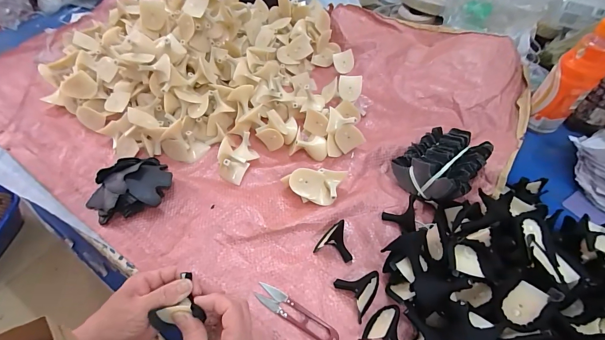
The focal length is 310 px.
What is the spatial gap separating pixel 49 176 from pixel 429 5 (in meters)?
0.861

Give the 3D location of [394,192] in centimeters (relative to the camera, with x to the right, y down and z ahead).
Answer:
(14.3, 3.6, 48.6)

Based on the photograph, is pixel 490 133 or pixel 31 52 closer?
pixel 490 133

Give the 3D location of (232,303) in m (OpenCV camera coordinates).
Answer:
(-0.071, 0.136, 0.309)

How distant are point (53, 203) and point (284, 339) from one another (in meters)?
0.414

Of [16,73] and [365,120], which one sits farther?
[16,73]

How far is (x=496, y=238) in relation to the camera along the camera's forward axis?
342 mm

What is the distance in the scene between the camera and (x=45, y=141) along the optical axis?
54.7 centimetres

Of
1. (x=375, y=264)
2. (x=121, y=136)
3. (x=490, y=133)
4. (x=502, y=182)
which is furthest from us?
(x=490, y=133)

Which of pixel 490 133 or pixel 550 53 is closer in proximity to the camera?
pixel 490 133

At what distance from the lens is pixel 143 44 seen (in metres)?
0.520

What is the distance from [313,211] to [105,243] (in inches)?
12.00

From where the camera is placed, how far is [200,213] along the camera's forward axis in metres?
0.462

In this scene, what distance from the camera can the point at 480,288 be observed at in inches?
13.68

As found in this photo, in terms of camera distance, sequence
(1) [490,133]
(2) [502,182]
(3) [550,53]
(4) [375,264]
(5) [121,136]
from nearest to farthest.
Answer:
1. (4) [375,264]
2. (2) [502,182]
3. (5) [121,136]
4. (1) [490,133]
5. (3) [550,53]

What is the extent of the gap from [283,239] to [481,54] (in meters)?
0.535

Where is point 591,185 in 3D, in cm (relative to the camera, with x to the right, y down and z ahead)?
(44.8, 2.4, 48.8)

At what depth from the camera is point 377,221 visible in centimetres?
46.7

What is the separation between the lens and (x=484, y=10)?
68.1 cm

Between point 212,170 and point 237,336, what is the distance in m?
0.296

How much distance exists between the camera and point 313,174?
45.9 cm

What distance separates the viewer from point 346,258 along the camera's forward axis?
426 millimetres

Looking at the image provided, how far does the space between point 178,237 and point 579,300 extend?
486 millimetres
